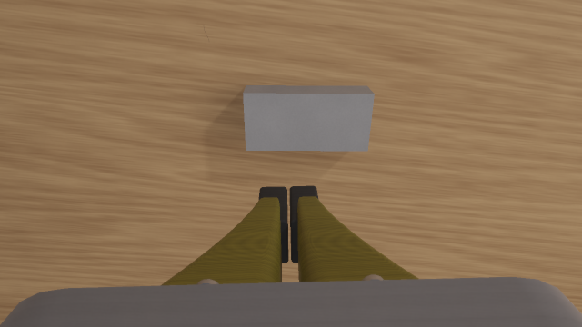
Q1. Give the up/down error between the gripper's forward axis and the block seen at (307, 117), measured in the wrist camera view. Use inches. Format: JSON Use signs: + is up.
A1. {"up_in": 0.7}

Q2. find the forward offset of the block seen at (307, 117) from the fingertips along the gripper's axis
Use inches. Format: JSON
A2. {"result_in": 2.1}

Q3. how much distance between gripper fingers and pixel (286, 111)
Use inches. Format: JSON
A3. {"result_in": 2.2}

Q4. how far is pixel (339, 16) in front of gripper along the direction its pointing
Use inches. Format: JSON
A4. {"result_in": 2.7}

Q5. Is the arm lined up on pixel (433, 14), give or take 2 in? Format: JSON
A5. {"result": false}

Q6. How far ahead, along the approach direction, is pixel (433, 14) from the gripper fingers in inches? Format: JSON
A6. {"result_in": 2.7}

